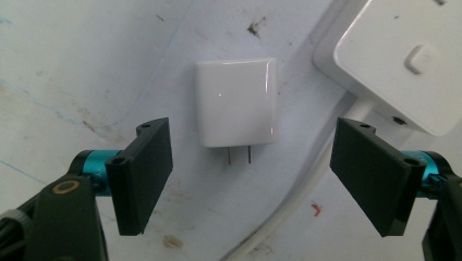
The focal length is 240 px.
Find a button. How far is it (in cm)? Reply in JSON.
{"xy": [420, 59], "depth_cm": 12.3}
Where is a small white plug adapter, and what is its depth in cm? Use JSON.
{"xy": [236, 101], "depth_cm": 14.3}
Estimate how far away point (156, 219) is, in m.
0.175
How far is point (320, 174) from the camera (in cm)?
17.0
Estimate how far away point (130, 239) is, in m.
0.179
